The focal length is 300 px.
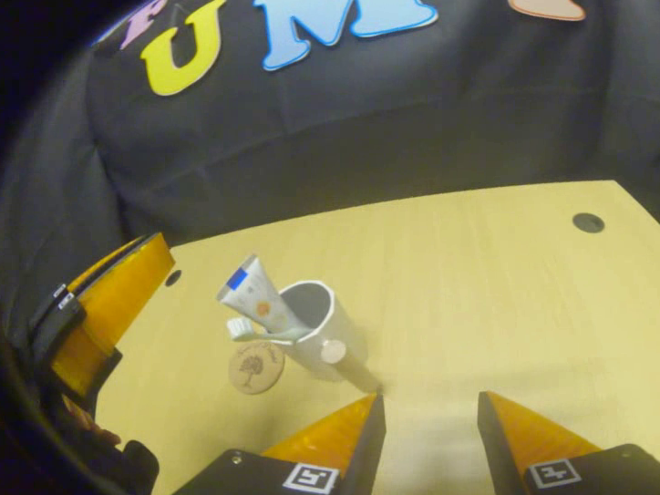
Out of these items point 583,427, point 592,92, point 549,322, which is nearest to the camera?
point 583,427

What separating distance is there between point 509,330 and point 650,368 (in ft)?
0.612

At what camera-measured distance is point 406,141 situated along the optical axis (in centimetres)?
51.7

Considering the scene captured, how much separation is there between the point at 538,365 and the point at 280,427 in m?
0.309

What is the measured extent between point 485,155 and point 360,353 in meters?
0.465

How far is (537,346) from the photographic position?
239mm

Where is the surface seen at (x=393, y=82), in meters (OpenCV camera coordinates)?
(0.084, -0.341, 0.448)

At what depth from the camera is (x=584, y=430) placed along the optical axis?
14.0 cm

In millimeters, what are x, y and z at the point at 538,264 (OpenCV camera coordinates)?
(280, 24, 324)

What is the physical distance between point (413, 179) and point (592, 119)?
412 millimetres

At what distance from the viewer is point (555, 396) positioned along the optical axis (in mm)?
187

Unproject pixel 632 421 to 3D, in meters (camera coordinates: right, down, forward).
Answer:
(0.267, 0.194, 0.112)

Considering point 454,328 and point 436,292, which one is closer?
point 454,328

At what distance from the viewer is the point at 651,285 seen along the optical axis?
20.3 cm

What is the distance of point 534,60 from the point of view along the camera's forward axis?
0.331 metres

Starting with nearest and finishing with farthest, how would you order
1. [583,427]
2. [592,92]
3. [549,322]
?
[583,427] → [549,322] → [592,92]

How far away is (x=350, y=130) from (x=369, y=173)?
0.360ft

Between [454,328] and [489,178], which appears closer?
[454,328]

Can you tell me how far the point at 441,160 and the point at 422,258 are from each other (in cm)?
24.5

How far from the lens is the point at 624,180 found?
0.386 m

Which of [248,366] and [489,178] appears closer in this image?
[248,366]

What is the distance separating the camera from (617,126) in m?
0.329

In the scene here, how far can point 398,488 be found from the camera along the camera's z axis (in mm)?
184
